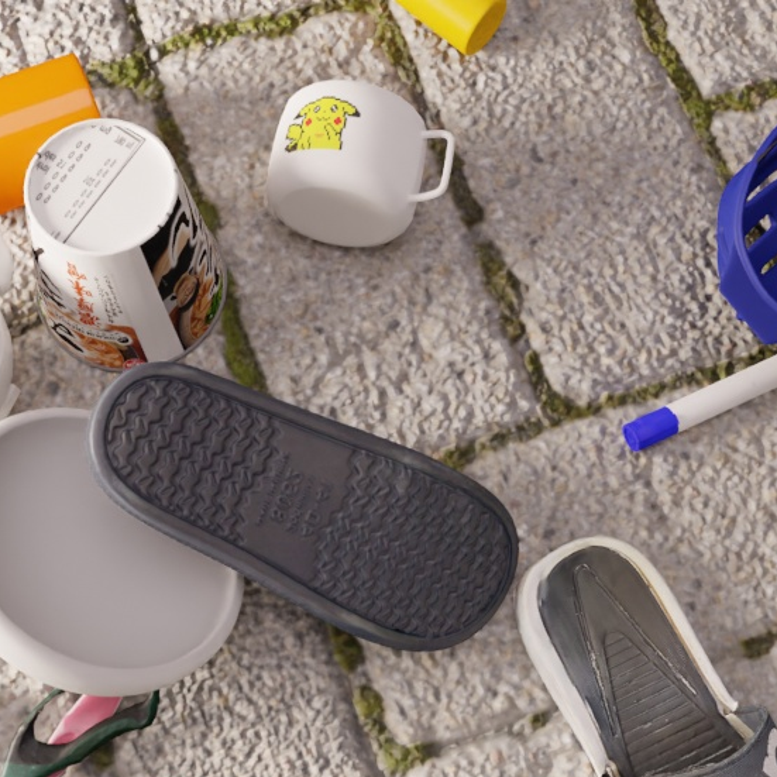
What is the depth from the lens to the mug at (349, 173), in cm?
79.4
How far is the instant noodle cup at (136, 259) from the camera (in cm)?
77.3
